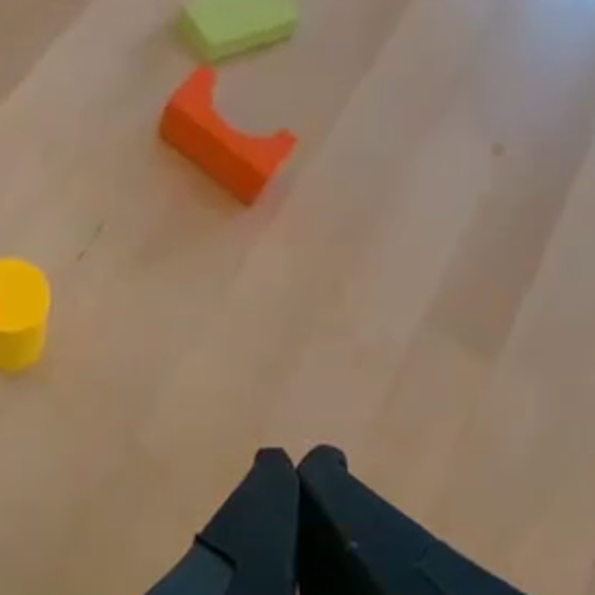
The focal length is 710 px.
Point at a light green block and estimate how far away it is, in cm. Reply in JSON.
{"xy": [244, 18], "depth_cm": 37.4}
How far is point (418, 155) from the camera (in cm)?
40.1
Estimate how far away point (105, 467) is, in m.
0.30
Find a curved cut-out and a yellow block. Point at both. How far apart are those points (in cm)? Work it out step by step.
Curved cut-out: pixel (239, 159), depth ≈ 33.5 cm
Yellow block: pixel (7, 289), depth ≈ 25.6 cm
Offset in the image plane ≈ 11.2 cm
Depth offset = 33.5 - 25.6 = 7.9 cm
Straight-line distance = √(offset in the image plane² + depth offset²) = √(11.2² + 7.9²) = 13.7 cm
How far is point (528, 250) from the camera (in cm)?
40.6
